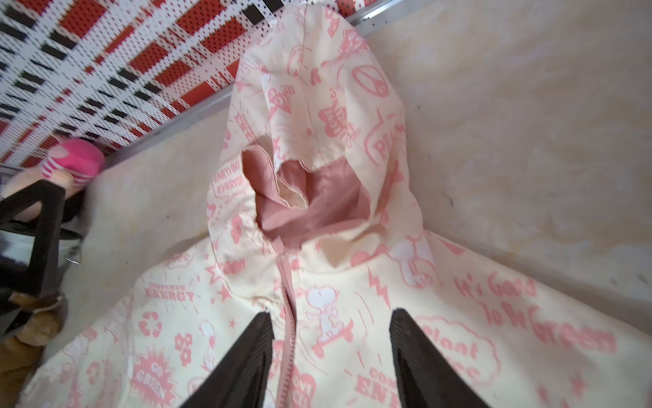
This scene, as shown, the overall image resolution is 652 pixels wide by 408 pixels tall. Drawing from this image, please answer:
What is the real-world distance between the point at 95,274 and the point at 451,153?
57.7cm

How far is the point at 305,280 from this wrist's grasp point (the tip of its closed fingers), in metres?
0.09

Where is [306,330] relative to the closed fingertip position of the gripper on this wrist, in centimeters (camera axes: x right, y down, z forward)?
(-1.8, 4.7, 9.0)

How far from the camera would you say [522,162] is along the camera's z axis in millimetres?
156

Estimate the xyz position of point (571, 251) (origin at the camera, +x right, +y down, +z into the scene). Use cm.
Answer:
(14.6, 2.8, 13.6)

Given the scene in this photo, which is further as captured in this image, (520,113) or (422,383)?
(520,113)

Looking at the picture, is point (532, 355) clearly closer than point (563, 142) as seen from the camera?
Yes

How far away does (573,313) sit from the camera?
0.12 m

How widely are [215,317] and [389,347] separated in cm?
18.3

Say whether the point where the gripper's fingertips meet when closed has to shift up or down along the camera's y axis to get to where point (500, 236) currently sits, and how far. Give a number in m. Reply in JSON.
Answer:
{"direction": "up", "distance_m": 0.029}

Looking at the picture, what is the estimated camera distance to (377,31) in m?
0.24

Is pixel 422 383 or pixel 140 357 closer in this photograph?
pixel 422 383

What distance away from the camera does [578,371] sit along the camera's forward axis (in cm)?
11.3

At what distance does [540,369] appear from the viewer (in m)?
0.12

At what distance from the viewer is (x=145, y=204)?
14.77 inches

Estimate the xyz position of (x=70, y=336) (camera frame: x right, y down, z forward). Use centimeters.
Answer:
(-45.2, 22.1, 39.9)

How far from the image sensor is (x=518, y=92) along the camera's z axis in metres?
0.17

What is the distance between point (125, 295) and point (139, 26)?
1.160 ft

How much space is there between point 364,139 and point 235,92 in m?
0.20

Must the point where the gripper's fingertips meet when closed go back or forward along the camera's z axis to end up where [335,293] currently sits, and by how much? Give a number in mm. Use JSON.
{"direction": "forward", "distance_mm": 80}

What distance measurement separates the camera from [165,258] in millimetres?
322

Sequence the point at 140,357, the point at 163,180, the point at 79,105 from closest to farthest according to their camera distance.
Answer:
the point at 140,357 → the point at 163,180 → the point at 79,105

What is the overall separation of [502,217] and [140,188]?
50.6cm

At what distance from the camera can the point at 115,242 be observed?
0.40 meters

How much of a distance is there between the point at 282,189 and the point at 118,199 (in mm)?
415

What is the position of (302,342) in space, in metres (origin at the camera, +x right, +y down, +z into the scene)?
(-0.021, 0.108, 0.186)

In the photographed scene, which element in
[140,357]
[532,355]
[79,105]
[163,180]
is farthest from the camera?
[79,105]
